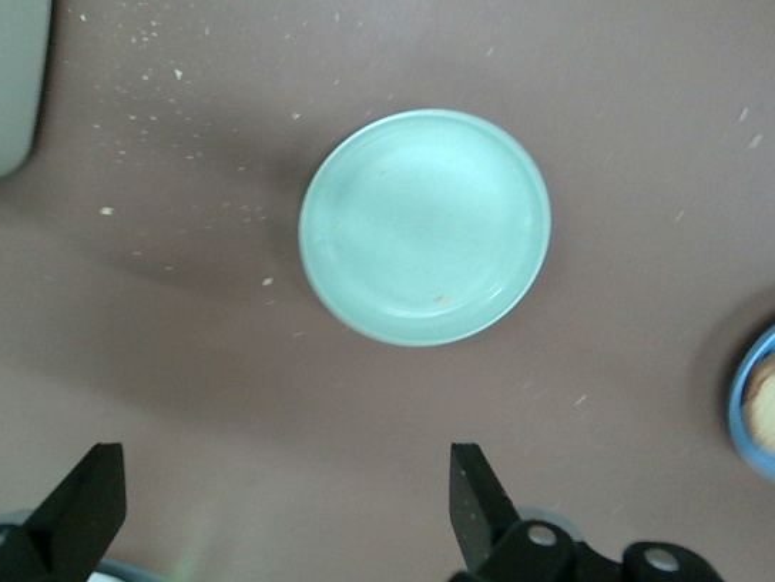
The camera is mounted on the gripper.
You're trying to reach the crumb-dotted blue plate at 425,214. Move left or right?
right
Teleop check: in the wrist view, should I jog up or down to line up with the crumb-dotted blue plate at 425,214, and how far (millimetres)? A rough figure will do.
up by 62
how far forward must the claw go to be level with the crumb-dotted blue plate at 425,214
(in millimetres) A rough figure will do. Number only.
305
